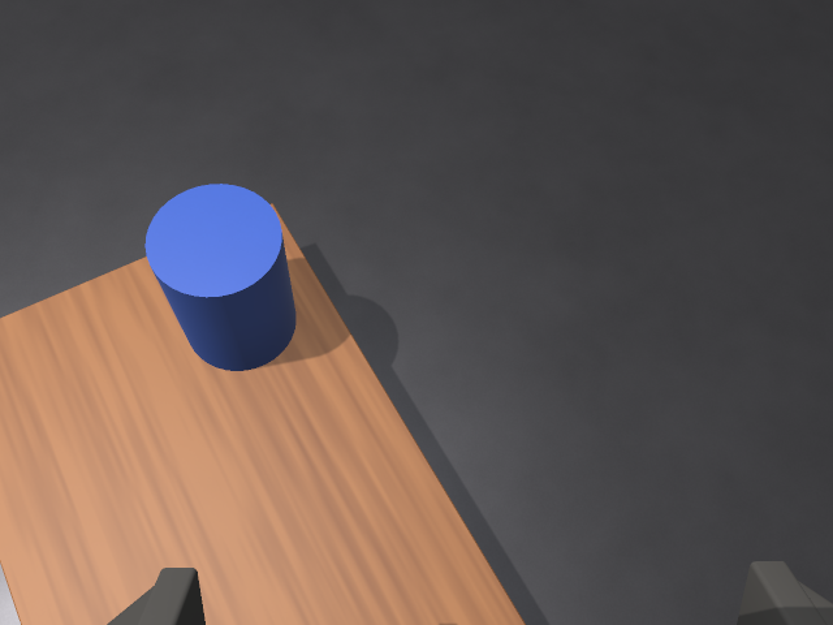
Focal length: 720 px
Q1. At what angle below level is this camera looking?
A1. about 63 deg

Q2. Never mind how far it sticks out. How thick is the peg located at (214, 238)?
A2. about 4 cm

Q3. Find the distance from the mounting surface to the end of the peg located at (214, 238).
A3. about 6 cm

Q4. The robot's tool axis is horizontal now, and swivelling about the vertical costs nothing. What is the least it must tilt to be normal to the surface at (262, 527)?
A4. about 90 deg

